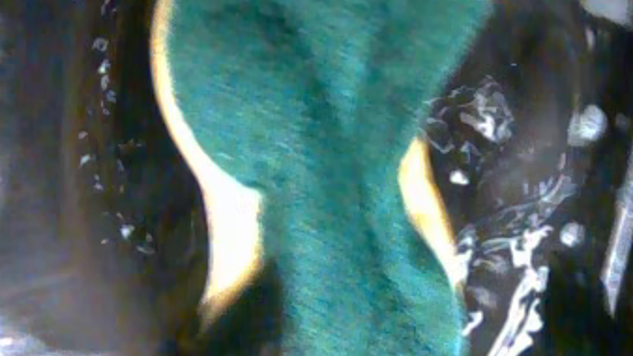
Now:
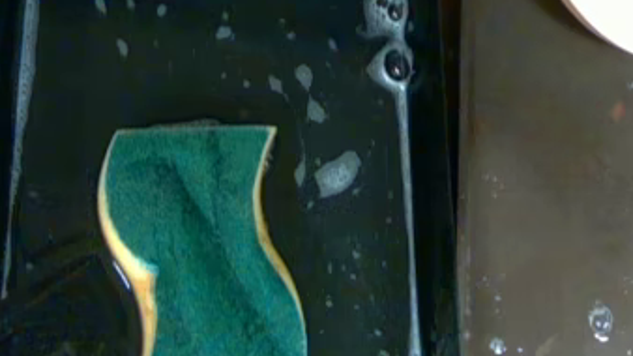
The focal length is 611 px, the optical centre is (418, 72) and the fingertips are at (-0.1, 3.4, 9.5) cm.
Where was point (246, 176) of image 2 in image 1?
[422, 77]
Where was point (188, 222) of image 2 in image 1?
[311, 132]
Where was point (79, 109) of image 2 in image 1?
out of view
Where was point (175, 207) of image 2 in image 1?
[292, 104]
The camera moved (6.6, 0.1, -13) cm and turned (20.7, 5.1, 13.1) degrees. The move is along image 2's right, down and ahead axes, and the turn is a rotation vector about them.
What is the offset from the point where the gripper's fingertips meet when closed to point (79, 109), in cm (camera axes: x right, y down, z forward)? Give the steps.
Same point in image 1: out of view, so can't triangulate
Depth: about 26.3 cm
Right of the camera = (x - centre x) * depth / focal length = (79 - 418) * 26.3 / 611 = -14.6 cm
Down from the camera = (y - centre y) * depth / focal length = (109 - 72) * 26.3 / 611 = 1.6 cm
From the fingertips = (right, down, depth) - fingertips = (-14.6, 1.6, 26.3) - (-0.1, 3.4, 9.5) = (-14.5, -1.8, 16.8) cm
Between the fingers? no
